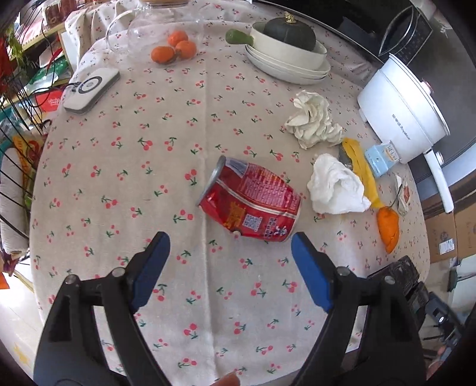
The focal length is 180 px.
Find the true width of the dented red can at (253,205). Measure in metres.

approx. 0.077 metres

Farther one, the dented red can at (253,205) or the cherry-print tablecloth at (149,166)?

the cherry-print tablecloth

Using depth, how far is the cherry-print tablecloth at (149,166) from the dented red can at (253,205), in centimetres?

approx. 11.2 centimetres

